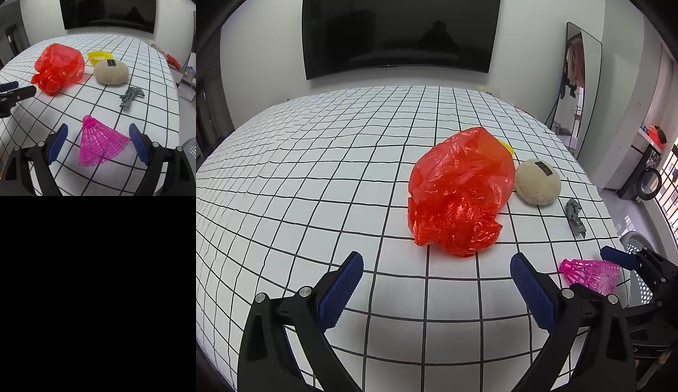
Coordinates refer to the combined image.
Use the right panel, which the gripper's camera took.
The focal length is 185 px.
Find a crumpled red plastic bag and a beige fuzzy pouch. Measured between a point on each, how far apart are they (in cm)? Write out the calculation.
Crumpled red plastic bag: at (458, 193), depth ≈ 14.0 cm
Beige fuzzy pouch: at (538, 182), depth ≈ 19.6 cm
Difference in the image plane ≈ 10.6 cm
Depth difference = 19.6 − 14.0 = 5.6 cm
Straight-line distance = √(difference in the image plane² + depth difference²) = √(10.6² + 5.6²) = 12.0 cm
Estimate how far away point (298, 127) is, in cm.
32.8
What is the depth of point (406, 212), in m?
0.197
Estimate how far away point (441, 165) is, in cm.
12.9
